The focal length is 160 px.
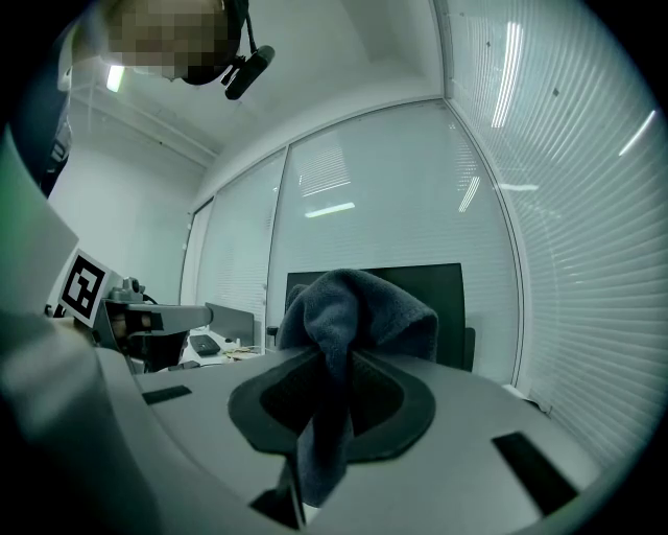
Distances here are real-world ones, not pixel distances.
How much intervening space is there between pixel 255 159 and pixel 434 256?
1855 mm

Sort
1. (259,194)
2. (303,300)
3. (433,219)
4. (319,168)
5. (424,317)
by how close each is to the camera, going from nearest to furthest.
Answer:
(424,317), (303,300), (433,219), (319,168), (259,194)

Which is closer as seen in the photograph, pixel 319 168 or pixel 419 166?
pixel 419 166

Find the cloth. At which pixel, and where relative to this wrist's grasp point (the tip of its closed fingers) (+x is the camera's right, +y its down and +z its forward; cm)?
(355, 315), offset (2.0, -2.2, -0.9)

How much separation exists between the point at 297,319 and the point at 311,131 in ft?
4.995

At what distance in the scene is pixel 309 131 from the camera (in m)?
1.087

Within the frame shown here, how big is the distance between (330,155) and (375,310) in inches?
45.33

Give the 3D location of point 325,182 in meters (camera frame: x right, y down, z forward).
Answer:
(-0.064, -0.515, 0.910)

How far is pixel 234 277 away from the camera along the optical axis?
1.156 m

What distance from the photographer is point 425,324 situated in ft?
0.280

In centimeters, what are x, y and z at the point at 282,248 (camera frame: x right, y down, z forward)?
(-33.2, -10.9, 95.5)

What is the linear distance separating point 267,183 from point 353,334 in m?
1.456

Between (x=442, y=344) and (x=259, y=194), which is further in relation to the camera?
(x=259, y=194)

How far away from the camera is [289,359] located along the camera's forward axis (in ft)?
0.243

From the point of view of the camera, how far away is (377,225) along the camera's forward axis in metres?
0.716

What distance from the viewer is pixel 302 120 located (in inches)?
46.59

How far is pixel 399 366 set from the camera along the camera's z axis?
6.6cm

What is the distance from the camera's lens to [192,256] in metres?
1.832
